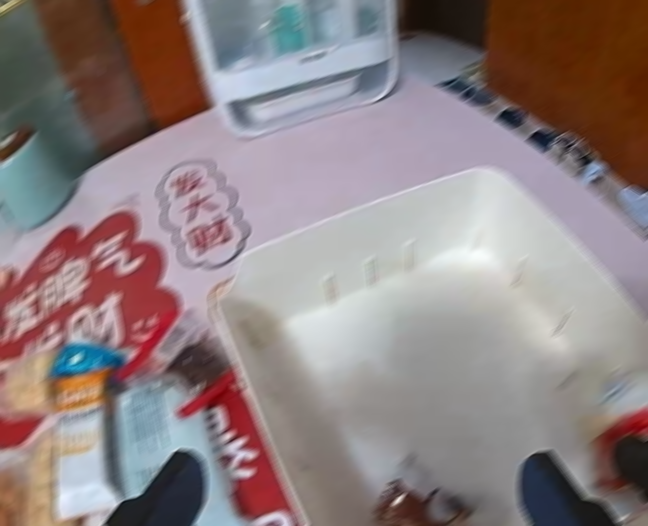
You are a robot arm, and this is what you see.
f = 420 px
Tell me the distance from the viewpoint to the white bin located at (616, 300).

Around 0.234 metres.

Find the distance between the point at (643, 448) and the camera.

Around 0.107 metres.

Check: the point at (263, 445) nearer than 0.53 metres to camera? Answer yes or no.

Yes.

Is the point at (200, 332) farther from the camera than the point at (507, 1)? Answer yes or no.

No.

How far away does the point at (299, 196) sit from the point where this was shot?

Around 0.465 metres.

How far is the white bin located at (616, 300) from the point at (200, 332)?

Around 0.329 metres.

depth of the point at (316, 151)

Around 0.520 metres.

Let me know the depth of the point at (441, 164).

Around 0.476 metres.

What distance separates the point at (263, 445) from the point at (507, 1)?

Around 2.158 metres.

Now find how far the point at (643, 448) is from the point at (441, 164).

Around 0.411 metres.

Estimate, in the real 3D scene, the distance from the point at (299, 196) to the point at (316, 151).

Around 0.089 metres.

